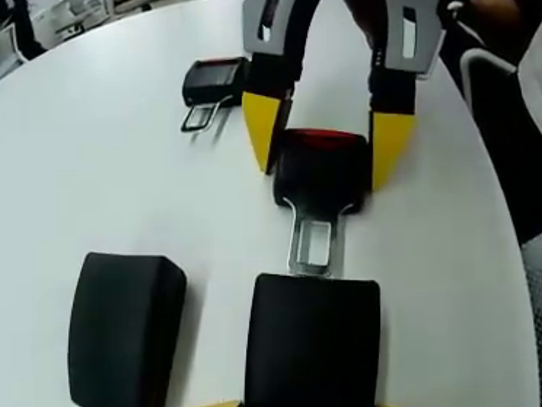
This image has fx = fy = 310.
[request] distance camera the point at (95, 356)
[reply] 10.7 centimeters
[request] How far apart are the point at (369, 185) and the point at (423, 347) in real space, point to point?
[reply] 9.1 centimeters
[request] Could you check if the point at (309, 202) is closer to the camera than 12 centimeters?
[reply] No
